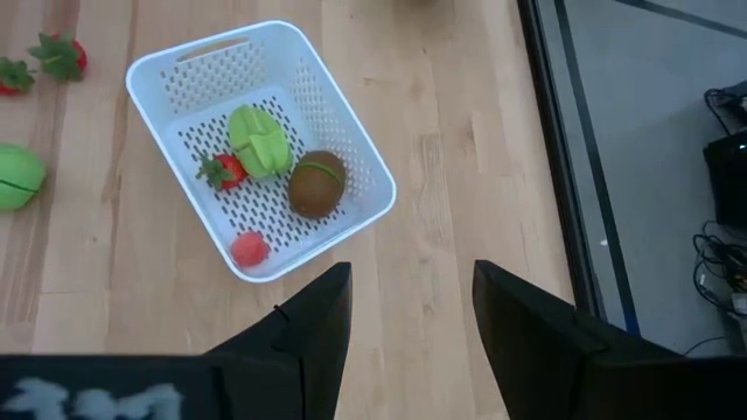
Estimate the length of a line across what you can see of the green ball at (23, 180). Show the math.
True size ≈ 4.3 cm
Opposite edges: (23, 148), (23, 204)
Size in the image = 204 − 148 = 56 px
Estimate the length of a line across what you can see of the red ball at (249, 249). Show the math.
True size ≈ 2.8 cm
Opposite edges: (239, 235), (258, 262)
Size in the image = √((258 − 239)² + (262 − 235)²) = 33 px
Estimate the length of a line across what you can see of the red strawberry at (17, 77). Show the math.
True size ≈ 2.6 cm
Opposite edges: (17, 62), (17, 93)
Size in the image = 93 − 62 = 31 px
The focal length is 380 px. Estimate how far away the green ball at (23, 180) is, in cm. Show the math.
Depth = focal length × true size ÷ size in the image = 380 × 4.3 ÷ 56 = 29.2 cm
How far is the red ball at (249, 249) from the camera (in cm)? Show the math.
Depth = focal length × true size ÷ size in the image = 380 × 2.8 ÷ 33 = 32.2 cm
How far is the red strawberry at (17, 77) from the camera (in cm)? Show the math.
Depth = focal length × true size ÷ size in the image = 380 × 2.6 ÷ 31 = 31.9 cm
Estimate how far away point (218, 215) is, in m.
0.345
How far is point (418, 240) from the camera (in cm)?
40.7
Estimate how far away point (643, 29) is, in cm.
219.6
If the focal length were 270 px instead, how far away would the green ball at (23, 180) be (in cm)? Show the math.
Depth = focal length × true size ÷ size in the image = 270 × 4.3 ÷ 56 = 20.7 cm
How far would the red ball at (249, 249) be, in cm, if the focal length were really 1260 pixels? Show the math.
Depth = focal length × true size ÷ size in the image = 1260 × 2.8 ÷ 33 = 106.9 cm
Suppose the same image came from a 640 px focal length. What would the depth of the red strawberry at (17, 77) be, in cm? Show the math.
Depth = focal length × true size ÷ size in the image = 640 × 2.6 ÷ 31 = 53.7 cm
